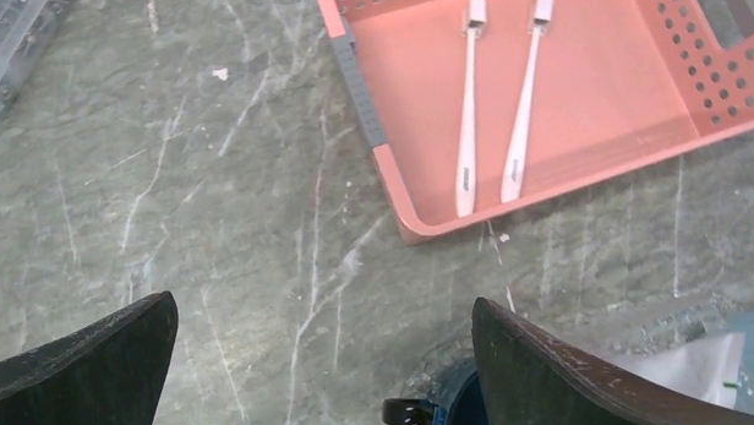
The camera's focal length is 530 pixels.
Tell me the sideways offset of the tray @ [649, 94] relative to the end effector.
Looks like 25.9 cm right.
Would a 67 cm advance of the TCP along its approach vector fall short of the tray @ [649, 94]?
No
